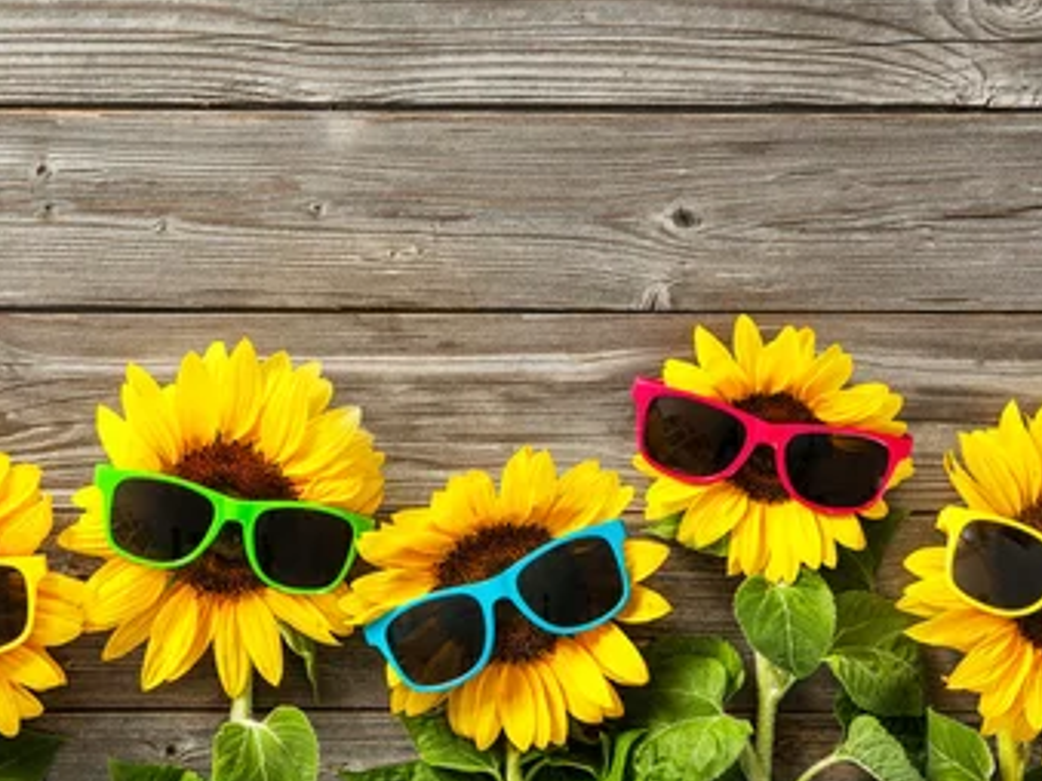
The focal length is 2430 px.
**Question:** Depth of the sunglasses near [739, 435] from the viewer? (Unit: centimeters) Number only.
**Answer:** 130.6

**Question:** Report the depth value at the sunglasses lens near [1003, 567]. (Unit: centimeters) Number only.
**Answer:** 129.8

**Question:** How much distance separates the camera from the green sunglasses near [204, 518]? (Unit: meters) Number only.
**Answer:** 1.286

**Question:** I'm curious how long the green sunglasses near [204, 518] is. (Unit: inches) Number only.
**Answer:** 5.2

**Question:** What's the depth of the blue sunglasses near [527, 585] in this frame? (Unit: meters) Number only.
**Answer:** 1.290

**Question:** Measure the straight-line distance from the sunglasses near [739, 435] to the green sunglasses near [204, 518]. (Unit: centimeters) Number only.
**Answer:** 29.0

